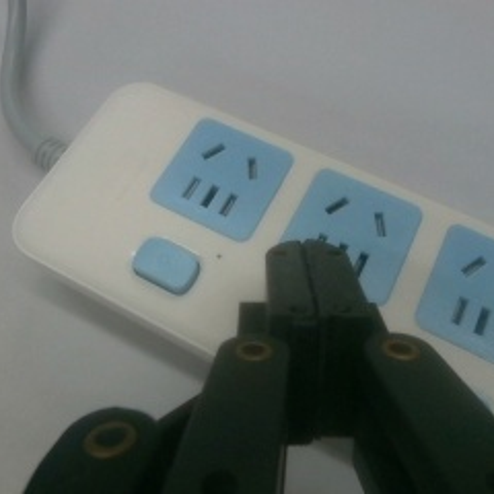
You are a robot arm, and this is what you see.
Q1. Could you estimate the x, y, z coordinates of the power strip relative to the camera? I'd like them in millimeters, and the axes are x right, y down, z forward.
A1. [-25, -17, 134]

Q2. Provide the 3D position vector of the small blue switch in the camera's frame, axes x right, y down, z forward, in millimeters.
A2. [-27, 4, 125]

